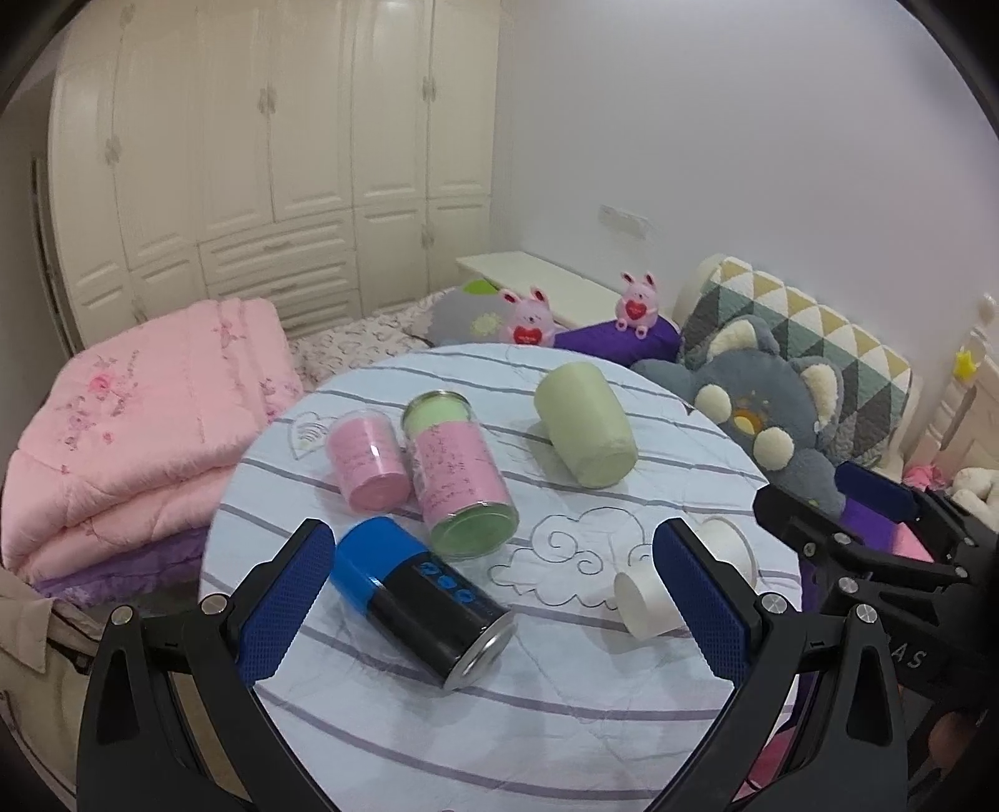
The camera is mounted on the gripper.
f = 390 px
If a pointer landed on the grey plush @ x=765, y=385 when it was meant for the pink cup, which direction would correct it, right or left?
left
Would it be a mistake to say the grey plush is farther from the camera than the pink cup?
no
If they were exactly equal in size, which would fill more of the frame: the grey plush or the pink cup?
the pink cup
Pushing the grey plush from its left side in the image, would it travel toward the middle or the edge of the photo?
the edge
